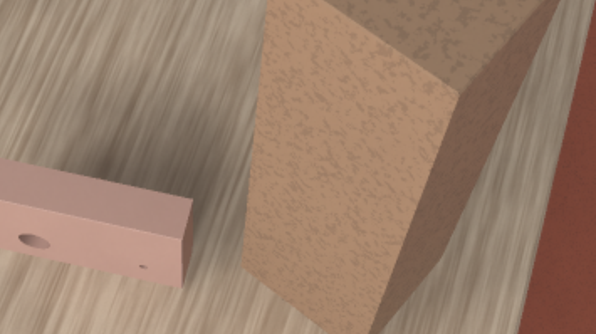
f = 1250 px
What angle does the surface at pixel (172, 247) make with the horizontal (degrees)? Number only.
89
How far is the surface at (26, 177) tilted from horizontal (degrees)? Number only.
0
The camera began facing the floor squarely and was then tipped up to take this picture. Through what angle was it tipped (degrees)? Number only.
28
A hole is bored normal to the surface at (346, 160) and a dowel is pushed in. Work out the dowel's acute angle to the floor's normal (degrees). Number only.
90
